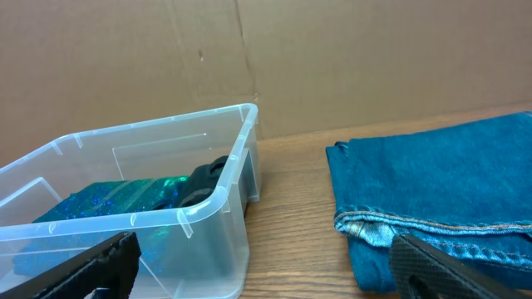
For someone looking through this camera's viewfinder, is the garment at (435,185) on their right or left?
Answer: right
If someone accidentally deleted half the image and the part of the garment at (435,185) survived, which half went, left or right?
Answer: left
